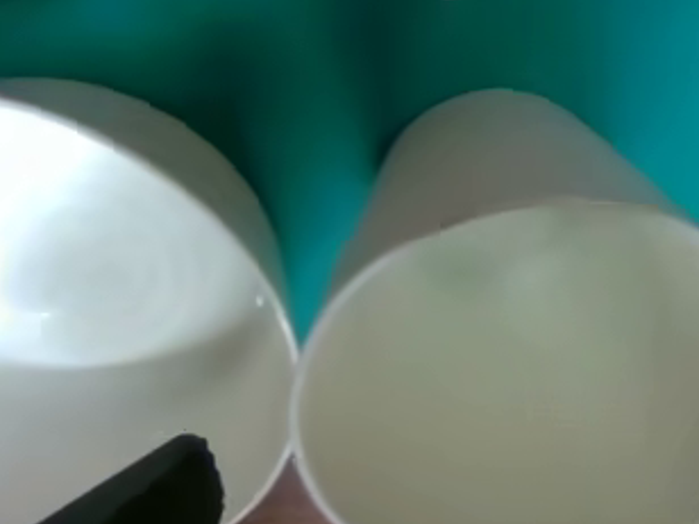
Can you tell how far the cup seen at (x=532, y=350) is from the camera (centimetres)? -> 16.8 cm.
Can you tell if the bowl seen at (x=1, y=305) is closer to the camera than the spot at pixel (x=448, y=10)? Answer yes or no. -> No.
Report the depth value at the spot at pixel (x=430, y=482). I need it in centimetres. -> 13.5 cm.
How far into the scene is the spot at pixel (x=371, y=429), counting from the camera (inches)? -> 5.0 in.
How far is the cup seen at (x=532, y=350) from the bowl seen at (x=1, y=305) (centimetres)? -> 13.6 cm.
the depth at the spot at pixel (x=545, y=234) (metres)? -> 0.178 m.
